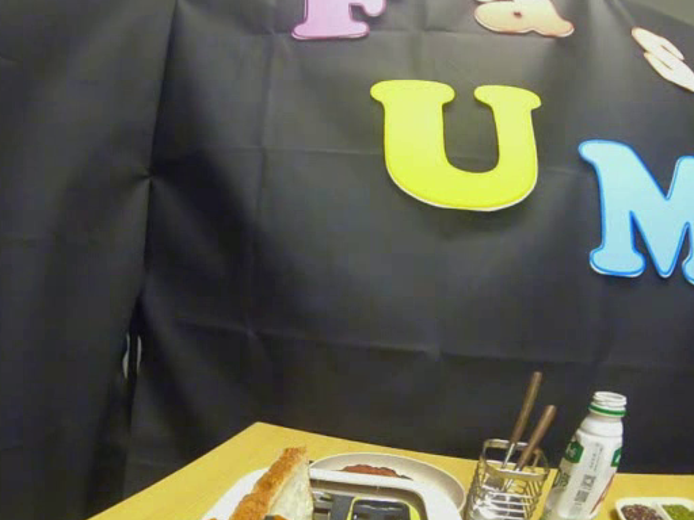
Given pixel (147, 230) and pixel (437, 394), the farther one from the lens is pixel (147, 230).
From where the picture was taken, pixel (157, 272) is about 86.4 cm away.
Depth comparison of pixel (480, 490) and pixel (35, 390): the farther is pixel (35, 390).
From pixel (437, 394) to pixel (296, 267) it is 36.1 cm.
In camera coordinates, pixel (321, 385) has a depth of 76.3 cm.
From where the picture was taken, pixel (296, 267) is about 80.7 cm away.
